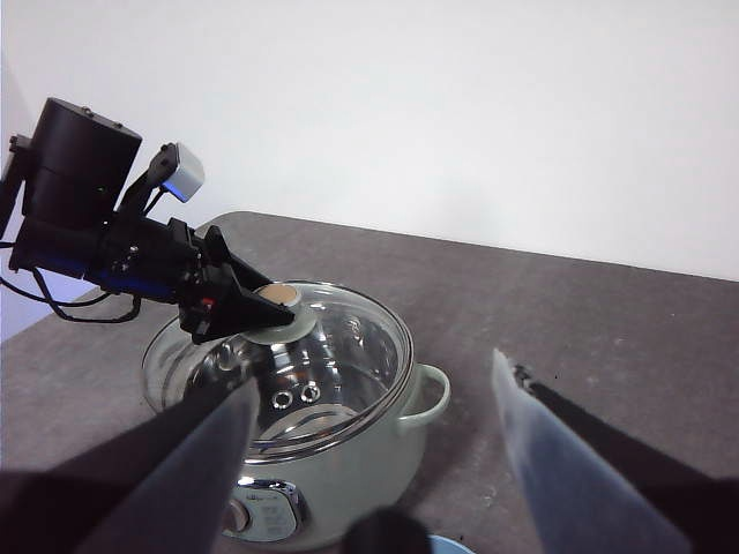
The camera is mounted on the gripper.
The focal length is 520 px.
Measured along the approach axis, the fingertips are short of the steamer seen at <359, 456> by 22 cm.
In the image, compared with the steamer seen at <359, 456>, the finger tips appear higher.
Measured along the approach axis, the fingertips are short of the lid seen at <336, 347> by 37 cm.
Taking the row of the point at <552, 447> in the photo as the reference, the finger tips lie above it.
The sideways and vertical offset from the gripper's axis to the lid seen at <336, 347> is 4 cm left and 20 cm down.
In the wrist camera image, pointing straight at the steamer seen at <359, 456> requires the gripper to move down.
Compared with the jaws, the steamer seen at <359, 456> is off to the left.
